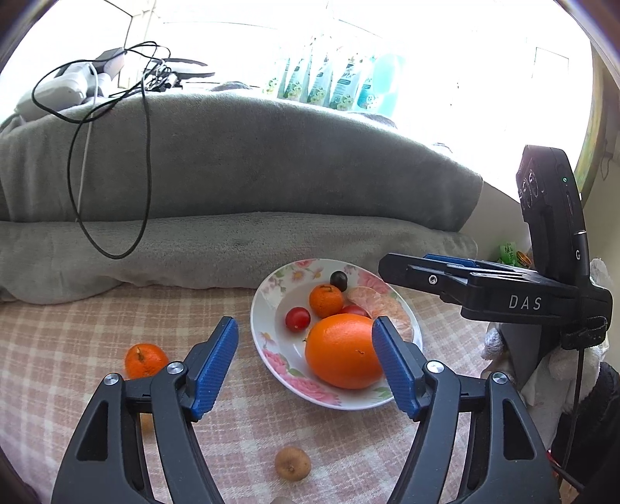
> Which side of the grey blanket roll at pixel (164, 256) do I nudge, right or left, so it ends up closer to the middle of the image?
Left.
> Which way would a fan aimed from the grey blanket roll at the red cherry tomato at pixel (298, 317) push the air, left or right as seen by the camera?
Right.
